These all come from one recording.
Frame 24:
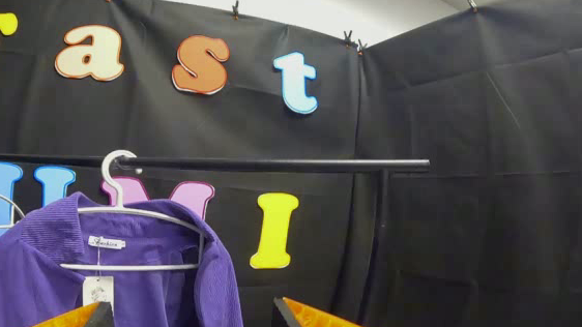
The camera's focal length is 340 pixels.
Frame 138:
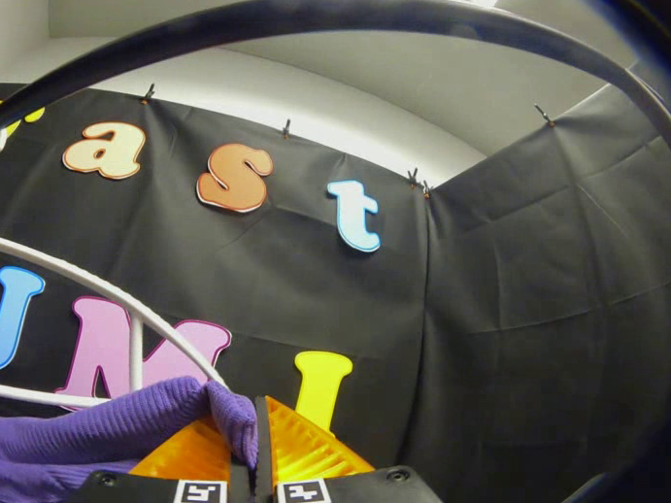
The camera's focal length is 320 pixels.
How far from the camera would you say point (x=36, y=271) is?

around 42.4 cm

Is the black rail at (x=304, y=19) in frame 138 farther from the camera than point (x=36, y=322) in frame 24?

no

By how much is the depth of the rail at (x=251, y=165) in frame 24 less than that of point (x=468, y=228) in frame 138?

63.2 cm

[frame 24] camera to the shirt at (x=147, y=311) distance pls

around 42.9 cm

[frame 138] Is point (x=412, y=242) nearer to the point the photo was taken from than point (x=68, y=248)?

no

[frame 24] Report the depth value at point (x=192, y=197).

around 99.3 cm

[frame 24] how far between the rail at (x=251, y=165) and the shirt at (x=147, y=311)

around 30.3 cm

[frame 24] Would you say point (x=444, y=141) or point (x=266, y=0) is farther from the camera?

point (x=266, y=0)

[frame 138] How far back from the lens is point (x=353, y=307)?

around 84.0 cm

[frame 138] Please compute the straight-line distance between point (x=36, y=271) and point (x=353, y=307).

around 79.3 cm

